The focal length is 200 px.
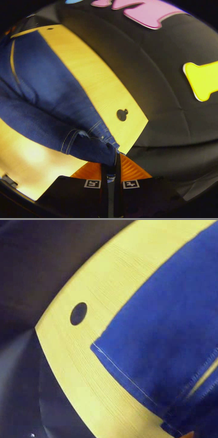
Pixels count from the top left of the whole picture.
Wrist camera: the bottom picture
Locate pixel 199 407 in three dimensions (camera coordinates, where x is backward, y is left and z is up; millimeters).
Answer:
(-208, -109, -117)

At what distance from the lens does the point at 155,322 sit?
0.978ft

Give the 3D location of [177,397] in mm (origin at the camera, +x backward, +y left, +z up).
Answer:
(-233, -88, -106)

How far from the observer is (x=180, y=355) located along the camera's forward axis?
252 mm

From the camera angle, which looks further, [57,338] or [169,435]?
[57,338]

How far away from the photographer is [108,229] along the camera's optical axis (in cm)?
43.9

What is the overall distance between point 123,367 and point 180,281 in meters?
0.189

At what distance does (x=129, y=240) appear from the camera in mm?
444

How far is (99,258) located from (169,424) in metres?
0.447

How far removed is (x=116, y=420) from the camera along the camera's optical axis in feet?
0.955

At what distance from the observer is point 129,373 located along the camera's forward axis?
297mm

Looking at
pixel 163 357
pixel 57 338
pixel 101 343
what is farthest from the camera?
pixel 57 338

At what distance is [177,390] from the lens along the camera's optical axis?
0.235 m

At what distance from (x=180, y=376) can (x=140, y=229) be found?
420 millimetres

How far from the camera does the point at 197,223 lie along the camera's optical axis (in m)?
0.345

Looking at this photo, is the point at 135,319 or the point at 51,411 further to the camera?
the point at 51,411

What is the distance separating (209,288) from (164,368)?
15.7cm
